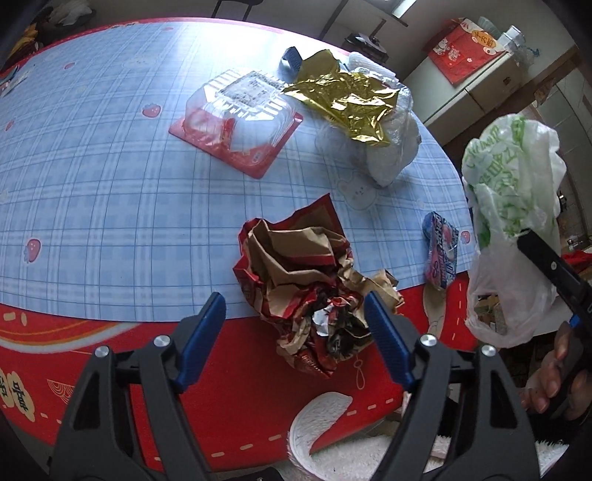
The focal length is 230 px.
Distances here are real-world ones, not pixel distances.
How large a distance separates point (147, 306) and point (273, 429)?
153mm

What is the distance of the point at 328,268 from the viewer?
0.561ft

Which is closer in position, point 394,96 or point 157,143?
point 157,143

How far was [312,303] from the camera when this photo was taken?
0.505 ft

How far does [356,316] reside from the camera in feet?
0.543

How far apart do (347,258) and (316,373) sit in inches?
3.98

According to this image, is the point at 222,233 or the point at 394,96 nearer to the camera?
the point at 222,233

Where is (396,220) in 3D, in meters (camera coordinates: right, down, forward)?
(0.138, -0.024, 0.294)

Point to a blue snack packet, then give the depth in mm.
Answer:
[440,252], 286 mm

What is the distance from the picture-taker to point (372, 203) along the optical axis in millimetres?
284

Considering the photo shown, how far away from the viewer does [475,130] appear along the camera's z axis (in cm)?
138.0

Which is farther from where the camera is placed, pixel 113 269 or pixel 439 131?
pixel 439 131

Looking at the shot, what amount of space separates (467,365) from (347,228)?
207 millimetres

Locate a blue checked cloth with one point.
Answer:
(93,178)

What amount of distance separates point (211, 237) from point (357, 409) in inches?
9.09

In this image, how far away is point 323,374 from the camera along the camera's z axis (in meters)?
0.147

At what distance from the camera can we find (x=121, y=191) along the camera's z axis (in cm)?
16.5

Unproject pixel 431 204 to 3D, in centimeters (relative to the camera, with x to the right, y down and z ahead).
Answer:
(23.9, -6.0, 34.9)

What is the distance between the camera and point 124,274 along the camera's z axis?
14.8cm

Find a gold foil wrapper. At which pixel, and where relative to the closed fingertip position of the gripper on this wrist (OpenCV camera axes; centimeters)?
(344, 98), offset (6.1, -20.9, 11.2)
